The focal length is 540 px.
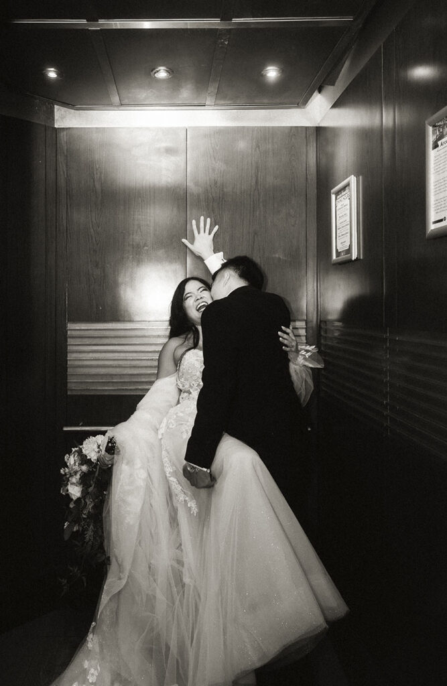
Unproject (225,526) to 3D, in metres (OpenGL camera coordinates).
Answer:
(0.01, -0.71, -2.11)

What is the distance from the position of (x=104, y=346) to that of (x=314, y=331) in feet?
4.49

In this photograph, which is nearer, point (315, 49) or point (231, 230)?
point (315, 49)

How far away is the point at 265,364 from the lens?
7.50 ft

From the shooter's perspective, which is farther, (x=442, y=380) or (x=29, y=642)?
(x=29, y=642)

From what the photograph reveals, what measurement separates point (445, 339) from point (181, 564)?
1.45 metres

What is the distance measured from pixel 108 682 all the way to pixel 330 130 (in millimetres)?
2944

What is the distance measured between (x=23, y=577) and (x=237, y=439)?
194 cm

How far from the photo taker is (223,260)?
11.3 feet

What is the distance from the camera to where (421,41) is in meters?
1.81

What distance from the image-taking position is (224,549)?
208cm

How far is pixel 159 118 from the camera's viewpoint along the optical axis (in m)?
3.52

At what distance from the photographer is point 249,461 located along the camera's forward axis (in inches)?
85.4

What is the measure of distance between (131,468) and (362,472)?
1.05m

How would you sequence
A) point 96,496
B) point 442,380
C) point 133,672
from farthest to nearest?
point 96,496 → point 133,672 → point 442,380

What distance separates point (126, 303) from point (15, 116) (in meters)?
1.33

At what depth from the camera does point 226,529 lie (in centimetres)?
210

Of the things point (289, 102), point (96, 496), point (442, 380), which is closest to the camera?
point (442, 380)

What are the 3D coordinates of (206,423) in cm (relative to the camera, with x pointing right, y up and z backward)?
(-7, -33, -222)

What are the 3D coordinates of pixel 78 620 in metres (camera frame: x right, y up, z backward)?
(-0.78, -1.50, -2.92)

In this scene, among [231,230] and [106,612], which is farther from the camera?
[231,230]

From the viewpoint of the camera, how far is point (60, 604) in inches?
122

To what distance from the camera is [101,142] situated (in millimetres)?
3484
